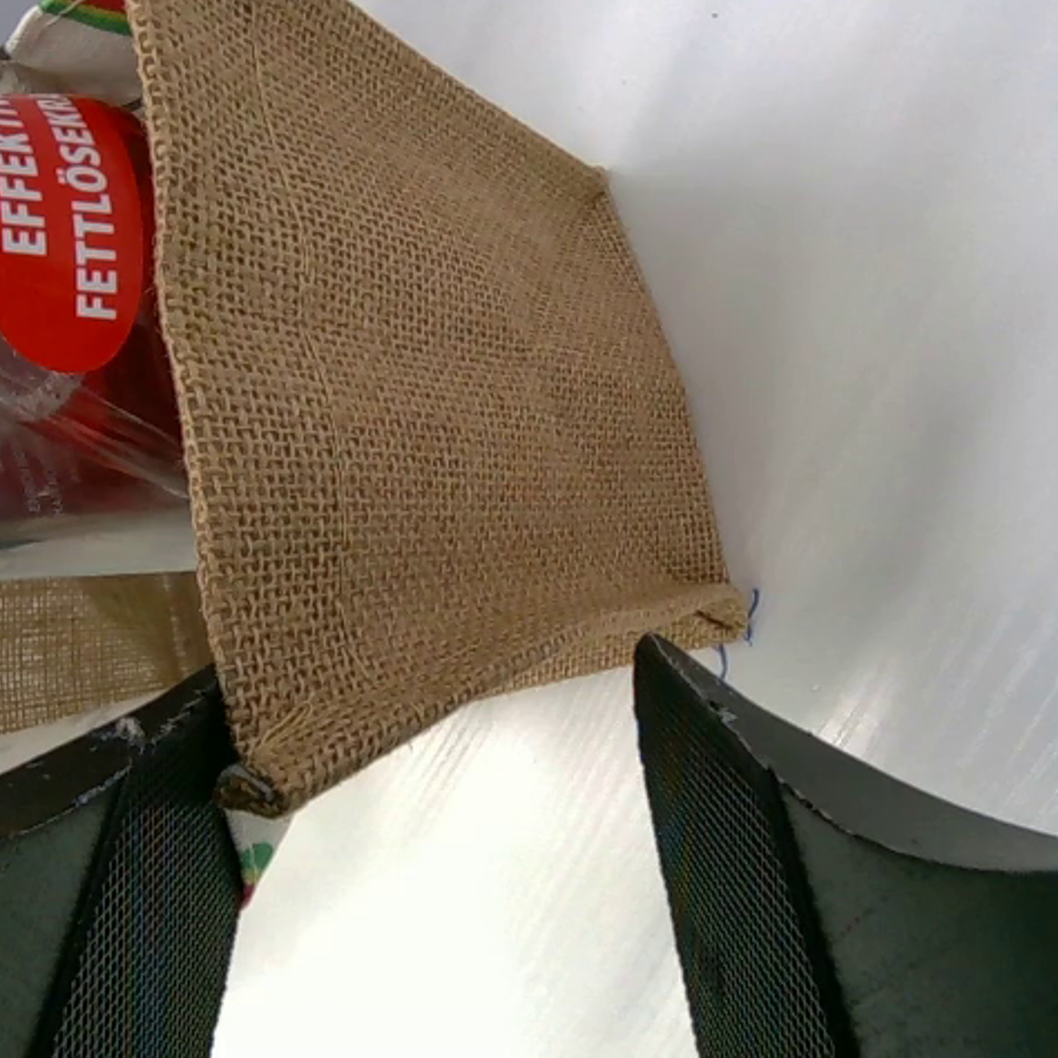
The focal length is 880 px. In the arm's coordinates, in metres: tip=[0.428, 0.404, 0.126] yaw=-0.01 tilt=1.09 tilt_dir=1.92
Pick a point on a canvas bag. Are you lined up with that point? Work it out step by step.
Canvas bag: pixel (454, 510)
Spot straight below the gripper: (453, 648)
Gap right in the picture ≈ 0.005 m
Gap up in the picture ≈ 0.023 m
Picture right, in the arm's axes = (cos(yaw), sin(yaw)) = (cos(-0.01), sin(-0.01)) = (1.000, -0.010)
Picture up, in the arm's axes = (-sin(yaw), cos(yaw)) = (0.010, 1.000)
Move = gap right × picture right + gap up × picture up = 0.005 × (1.000, -0.010) + 0.023 × (0.010, 1.000) = (0.005, 0.023) m
New position = tip + move = (0.428, 0.404) + (0.005, 0.023) = (0.433, 0.427) m
Distance to move = √(0.005² + 0.023²) = 0.024 m
Lined up (within 0.02 m)? 0.024 ≥ 0.02, so no
